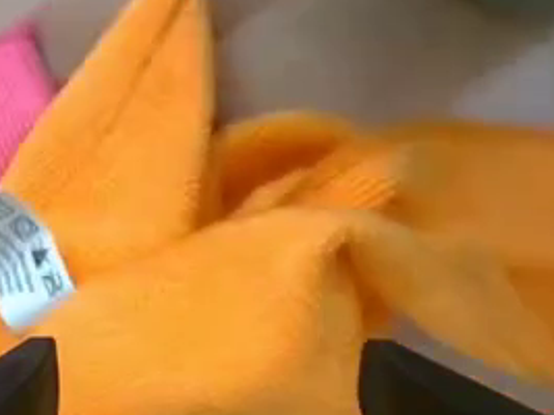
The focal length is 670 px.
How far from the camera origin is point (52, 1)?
7.36 inches

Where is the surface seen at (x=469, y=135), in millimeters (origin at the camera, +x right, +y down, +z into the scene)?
(51, -19, 196)

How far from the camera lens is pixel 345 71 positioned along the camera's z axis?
199 mm

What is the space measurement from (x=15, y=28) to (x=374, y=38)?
0.101 m

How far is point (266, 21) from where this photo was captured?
0.640ft

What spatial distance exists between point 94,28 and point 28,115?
0.031 m

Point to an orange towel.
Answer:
(277,335)

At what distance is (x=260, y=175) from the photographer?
184mm

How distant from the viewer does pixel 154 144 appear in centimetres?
16.8

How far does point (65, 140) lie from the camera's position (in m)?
0.163

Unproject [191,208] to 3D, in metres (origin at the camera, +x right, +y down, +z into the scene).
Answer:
(-0.021, 0.000, 0.166)

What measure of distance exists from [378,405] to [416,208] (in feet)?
0.302

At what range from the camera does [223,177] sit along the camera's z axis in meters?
0.181

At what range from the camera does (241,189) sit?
183mm

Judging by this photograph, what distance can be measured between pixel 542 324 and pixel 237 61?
0.360 feet
